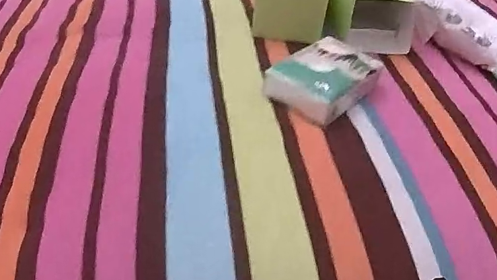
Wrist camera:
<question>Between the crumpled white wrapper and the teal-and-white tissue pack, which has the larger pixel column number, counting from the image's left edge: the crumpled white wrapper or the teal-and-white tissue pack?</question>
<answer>The crumpled white wrapper.</answer>
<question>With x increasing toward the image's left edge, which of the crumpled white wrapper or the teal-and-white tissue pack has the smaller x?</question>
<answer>The crumpled white wrapper.</answer>
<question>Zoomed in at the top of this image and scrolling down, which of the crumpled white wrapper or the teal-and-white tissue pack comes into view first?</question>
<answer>The crumpled white wrapper.</answer>
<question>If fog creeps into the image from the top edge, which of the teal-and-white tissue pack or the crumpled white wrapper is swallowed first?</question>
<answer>The crumpled white wrapper.</answer>
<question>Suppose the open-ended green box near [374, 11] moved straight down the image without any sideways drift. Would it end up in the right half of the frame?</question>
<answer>Yes.</answer>
